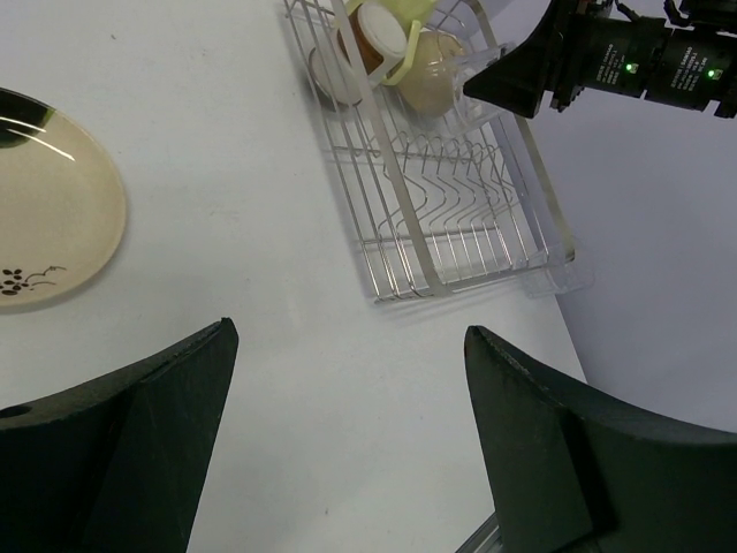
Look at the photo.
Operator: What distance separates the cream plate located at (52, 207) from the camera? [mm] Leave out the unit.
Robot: 313
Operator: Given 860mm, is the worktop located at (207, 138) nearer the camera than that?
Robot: yes
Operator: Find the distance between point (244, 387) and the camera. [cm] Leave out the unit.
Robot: 36.8
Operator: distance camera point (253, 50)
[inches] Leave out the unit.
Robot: 19.0
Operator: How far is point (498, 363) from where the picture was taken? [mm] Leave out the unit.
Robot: 114
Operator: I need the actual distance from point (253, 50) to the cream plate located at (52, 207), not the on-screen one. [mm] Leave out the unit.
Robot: 277
